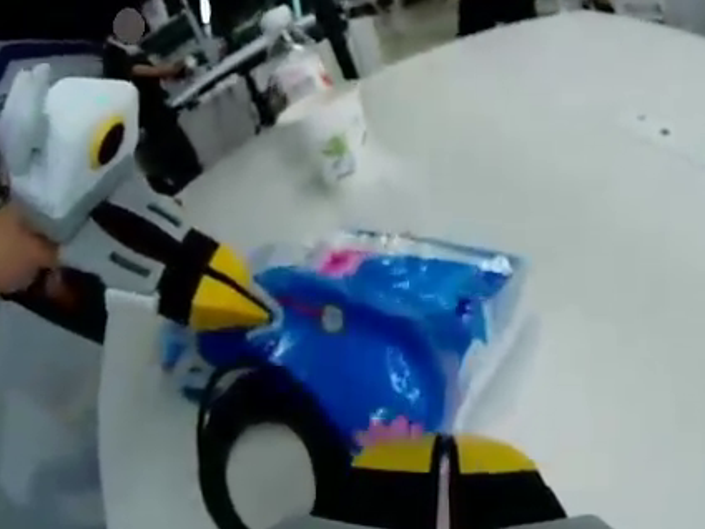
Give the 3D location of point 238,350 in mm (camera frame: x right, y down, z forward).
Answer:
(-72, 50, 205)

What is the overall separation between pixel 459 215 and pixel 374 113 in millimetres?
257

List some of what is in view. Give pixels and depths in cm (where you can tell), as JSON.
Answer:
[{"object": "cup", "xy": [331, 140], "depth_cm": 27.6}, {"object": "ring", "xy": [248, 456]}]

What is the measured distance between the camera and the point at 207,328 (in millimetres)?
185

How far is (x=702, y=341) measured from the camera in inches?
3.99

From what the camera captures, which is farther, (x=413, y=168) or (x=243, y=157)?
(x=243, y=157)

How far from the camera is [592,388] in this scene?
0.394ft

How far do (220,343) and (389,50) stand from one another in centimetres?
414.0

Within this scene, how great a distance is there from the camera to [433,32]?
3520mm

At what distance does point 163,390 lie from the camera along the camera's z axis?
24.1 cm

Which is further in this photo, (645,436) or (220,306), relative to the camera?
(220,306)

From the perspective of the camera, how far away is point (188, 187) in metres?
0.557

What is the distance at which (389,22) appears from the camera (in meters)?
4.080

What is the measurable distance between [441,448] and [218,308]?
0.136 m

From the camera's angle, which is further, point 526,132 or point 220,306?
point 526,132

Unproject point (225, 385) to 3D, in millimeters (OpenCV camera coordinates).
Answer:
(-78, 68, 191)

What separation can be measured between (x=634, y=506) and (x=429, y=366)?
0.106 meters

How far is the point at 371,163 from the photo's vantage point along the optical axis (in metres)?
0.321
